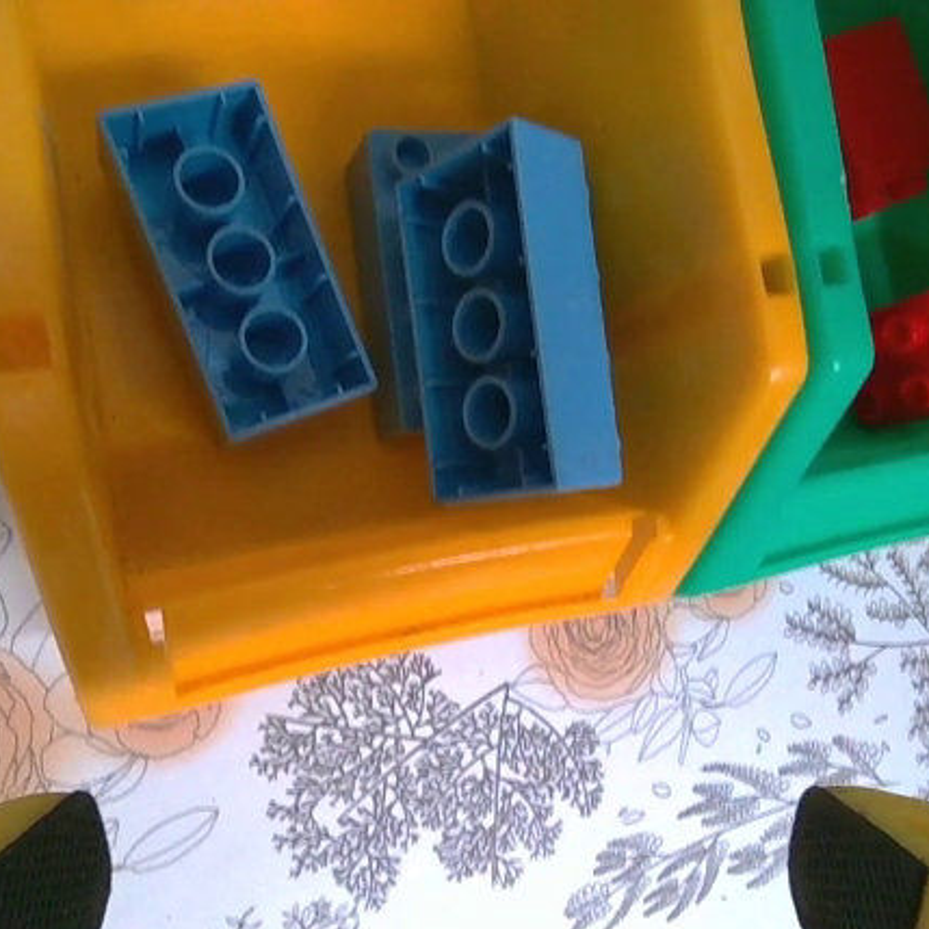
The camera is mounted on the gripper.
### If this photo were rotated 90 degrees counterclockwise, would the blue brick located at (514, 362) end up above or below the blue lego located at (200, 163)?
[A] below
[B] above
[B] above

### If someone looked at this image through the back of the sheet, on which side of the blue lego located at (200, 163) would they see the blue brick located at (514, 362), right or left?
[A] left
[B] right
[A] left

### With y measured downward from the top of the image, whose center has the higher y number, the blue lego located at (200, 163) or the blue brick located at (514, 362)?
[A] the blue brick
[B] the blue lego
[A] the blue brick

